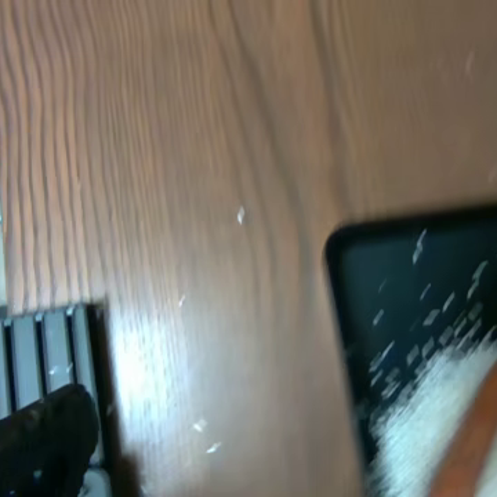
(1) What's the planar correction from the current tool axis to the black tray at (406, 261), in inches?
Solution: The in-plane displacement from the gripper axis to the black tray at (406, 261) amounts to 3.1 inches right and 3.3 inches down.
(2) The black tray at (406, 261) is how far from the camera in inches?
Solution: From the look of it, the black tray at (406, 261) is 13.3 inches from the camera.
